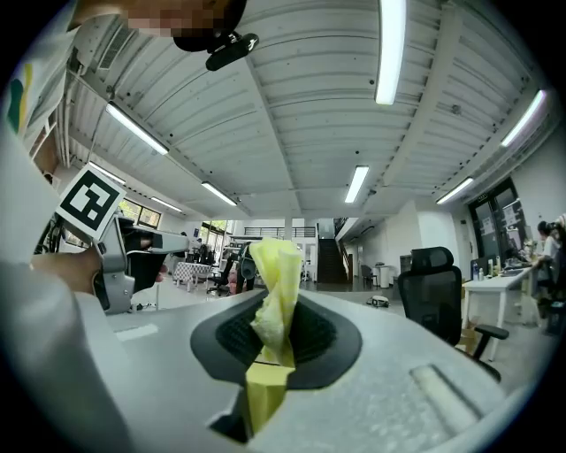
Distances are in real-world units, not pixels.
The distance of the spot at pixel x=265, y=184 from the spot at pixel x=179, y=146 is about 6.3 ft.
In the depth comparison of the spot at pixel x=301, y=198 and the spot at pixel x=314, y=279, the closer one is the spot at pixel x=301, y=198.
Checking the spot at pixel x=216, y=179 against the spot at pixel x=381, y=181, the one with less depth is the spot at pixel x=381, y=181.
The photo places the spot at pixel x=313, y=177 at a depth of 8.6 ft.
Judging by eye, the spot at pixel x=179, y=146 is 6.0 ft from the camera.
